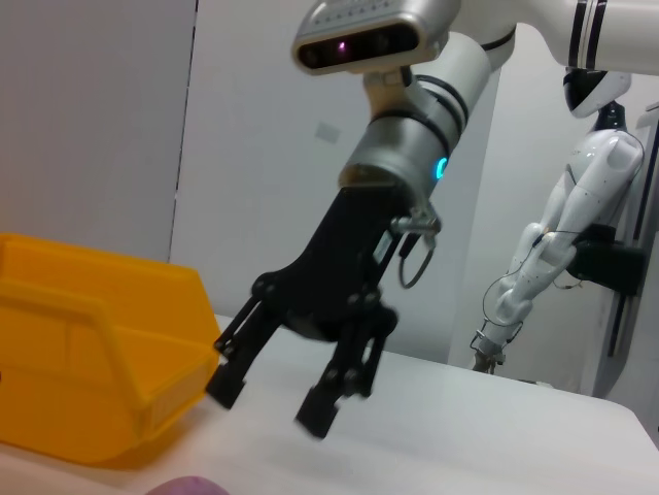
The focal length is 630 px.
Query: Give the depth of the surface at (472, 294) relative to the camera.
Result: 2353 mm.
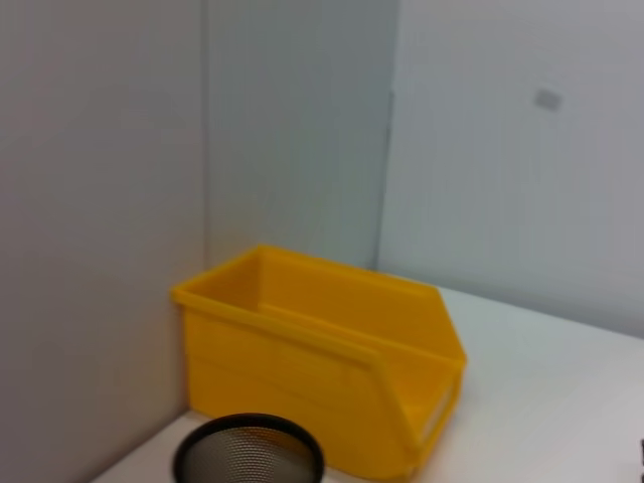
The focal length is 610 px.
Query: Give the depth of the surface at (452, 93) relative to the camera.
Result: 800 mm.
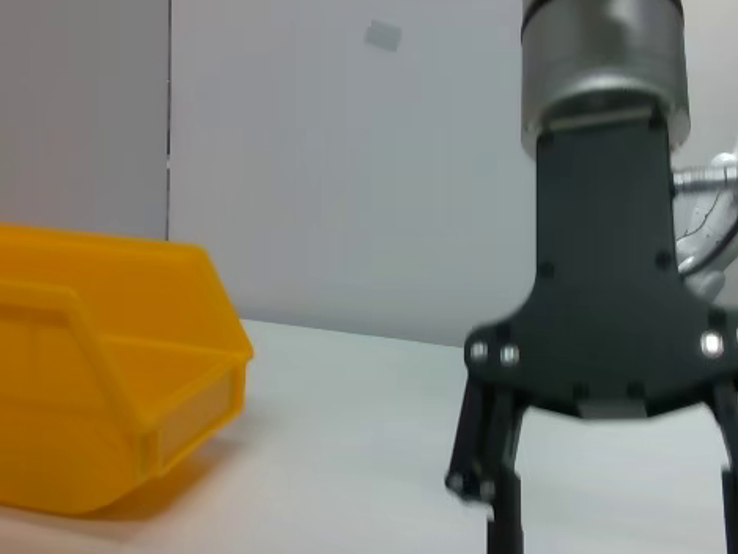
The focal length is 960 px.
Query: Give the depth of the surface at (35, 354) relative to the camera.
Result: 448 mm.
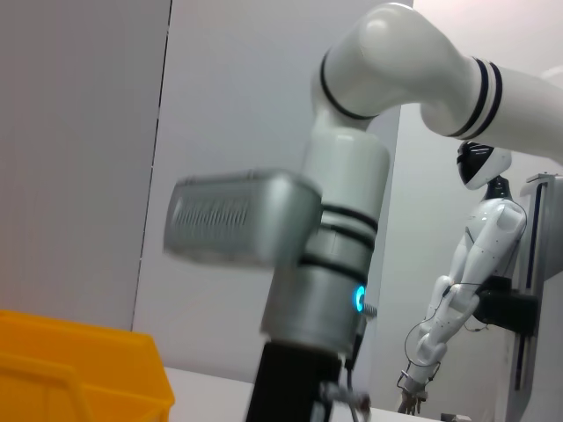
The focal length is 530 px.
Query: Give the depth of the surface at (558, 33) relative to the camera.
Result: 2220 mm.
